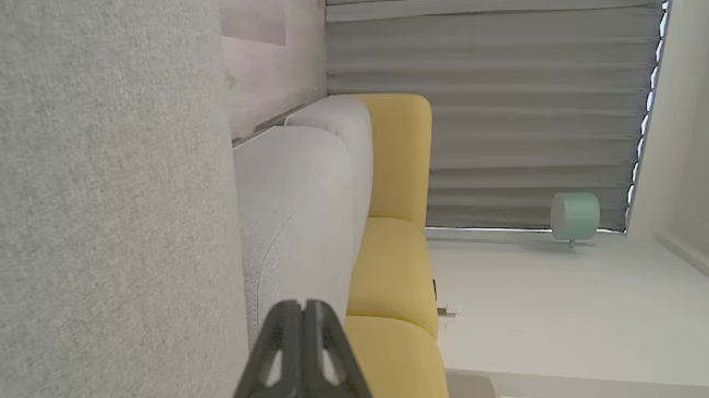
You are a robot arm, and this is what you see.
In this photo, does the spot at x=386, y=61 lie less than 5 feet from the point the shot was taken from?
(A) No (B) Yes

(A) No

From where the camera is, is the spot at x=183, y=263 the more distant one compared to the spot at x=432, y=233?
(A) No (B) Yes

(A) No

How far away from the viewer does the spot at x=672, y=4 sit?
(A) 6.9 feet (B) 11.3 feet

(B) 11.3 feet

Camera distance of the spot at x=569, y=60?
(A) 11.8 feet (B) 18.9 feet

(A) 11.8 feet

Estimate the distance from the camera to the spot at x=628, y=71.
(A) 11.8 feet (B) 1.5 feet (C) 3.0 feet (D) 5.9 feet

(A) 11.8 feet

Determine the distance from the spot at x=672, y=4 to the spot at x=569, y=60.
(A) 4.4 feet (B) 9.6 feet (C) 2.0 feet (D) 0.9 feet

(C) 2.0 feet

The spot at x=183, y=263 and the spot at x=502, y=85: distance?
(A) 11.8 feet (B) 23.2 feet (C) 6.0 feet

(A) 11.8 feet

